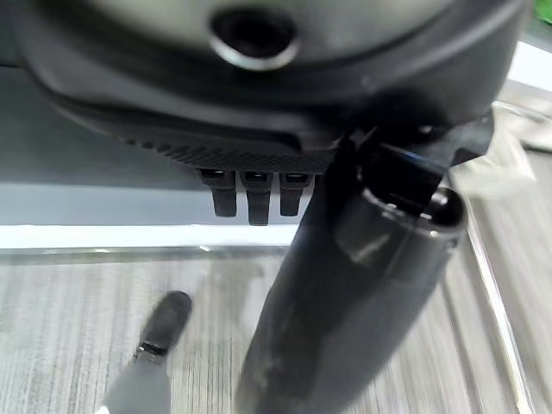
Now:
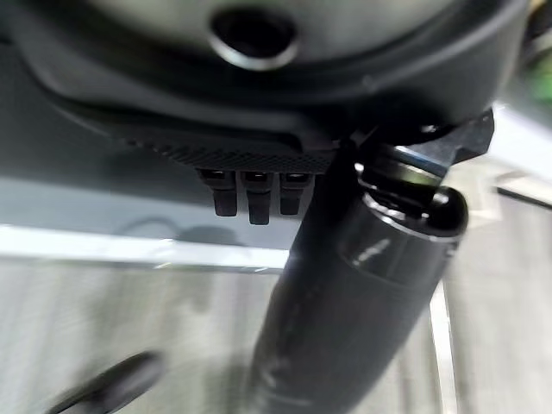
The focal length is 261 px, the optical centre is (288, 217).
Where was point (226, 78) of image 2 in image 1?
on the gripper
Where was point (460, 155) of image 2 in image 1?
on the gripper
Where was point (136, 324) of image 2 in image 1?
[204, 298]
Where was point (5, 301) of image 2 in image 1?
[96, 279]
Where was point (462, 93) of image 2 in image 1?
on the gripper
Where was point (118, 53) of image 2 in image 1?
on the gripper
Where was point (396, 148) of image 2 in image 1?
moved
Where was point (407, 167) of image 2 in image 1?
moved
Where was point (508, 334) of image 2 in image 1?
out of view
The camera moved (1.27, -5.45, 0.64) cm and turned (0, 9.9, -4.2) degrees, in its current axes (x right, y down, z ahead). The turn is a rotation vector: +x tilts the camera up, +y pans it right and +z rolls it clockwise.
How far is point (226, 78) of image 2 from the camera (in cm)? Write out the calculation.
Same point in image 1: it moves with the camera, so can't triangulate
Estimated depth ≈ 5.2 cm
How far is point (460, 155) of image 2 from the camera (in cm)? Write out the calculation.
Same point in image 1: it moves with the camera, so can't triangulate
Estimated depth ≈ 6.2 cm
